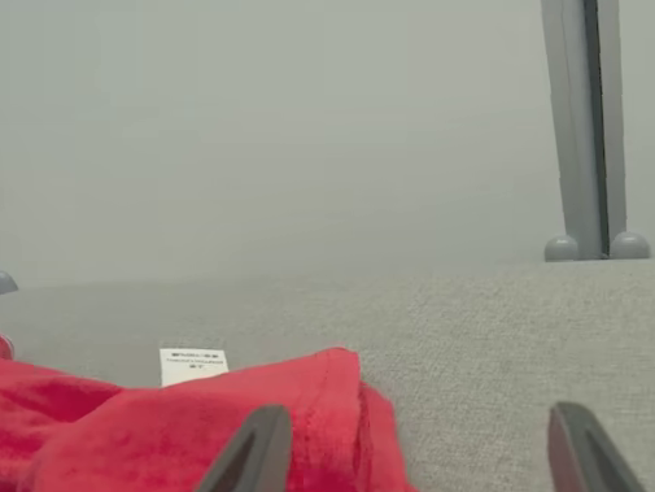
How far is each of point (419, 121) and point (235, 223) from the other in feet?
0.976

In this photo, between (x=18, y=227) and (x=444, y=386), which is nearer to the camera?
(x=444, y=386)

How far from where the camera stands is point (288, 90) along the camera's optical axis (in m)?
0.760

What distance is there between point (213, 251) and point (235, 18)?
0.993ft

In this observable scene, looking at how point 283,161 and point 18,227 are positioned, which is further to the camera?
point 18,227

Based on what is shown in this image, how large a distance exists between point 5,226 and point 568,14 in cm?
89.4

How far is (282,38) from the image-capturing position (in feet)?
2.427

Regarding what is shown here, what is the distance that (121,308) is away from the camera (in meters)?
0.475

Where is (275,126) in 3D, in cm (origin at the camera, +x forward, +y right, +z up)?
(78.9, -5.8, 13.5)

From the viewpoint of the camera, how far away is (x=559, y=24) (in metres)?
0.605

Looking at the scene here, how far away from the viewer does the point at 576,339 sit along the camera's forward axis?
261 mm

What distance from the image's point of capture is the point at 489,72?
0.649m

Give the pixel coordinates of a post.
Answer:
[583, 55]

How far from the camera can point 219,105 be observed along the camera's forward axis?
81.1cm

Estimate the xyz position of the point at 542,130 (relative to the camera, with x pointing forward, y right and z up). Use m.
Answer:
(0.648, 0.215, 0.116)

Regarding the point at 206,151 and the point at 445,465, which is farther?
the point at 206,151

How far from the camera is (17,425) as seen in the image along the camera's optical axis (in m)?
0.221

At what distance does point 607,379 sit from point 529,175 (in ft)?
1.549
